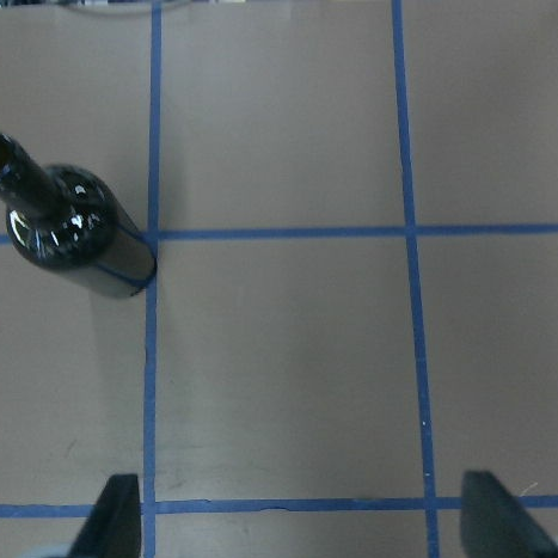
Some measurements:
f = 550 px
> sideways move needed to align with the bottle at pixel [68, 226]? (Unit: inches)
5.1 in left, roughly.
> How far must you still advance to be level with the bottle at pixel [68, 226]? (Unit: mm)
196 mm forward.
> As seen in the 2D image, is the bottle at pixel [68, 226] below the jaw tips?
No.
